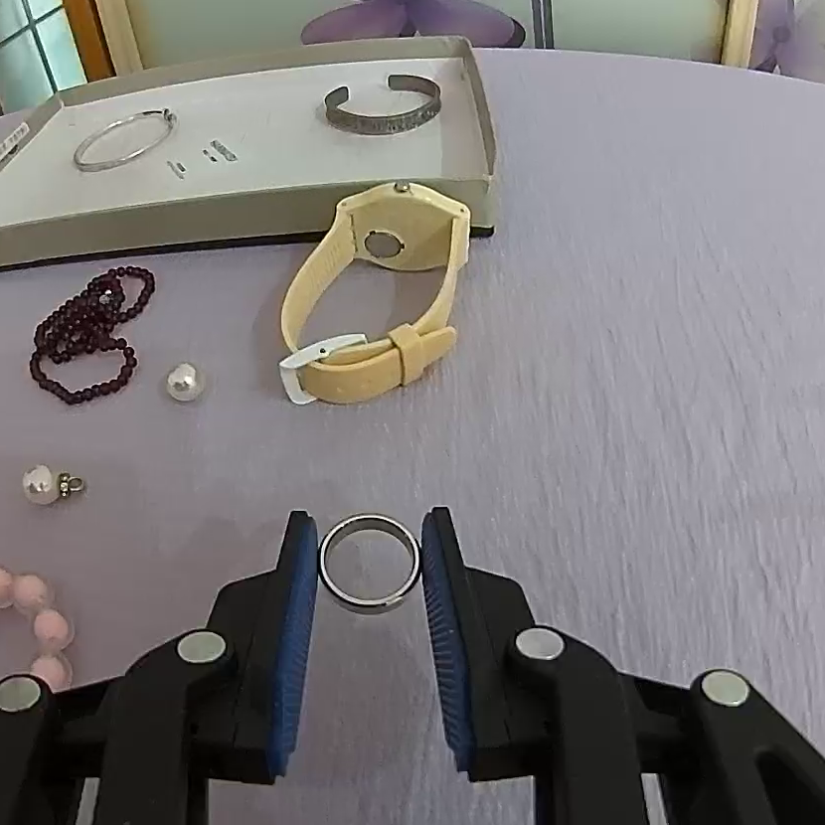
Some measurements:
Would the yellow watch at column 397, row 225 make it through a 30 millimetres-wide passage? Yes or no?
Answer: no
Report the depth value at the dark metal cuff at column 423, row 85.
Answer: ~342 millimetres
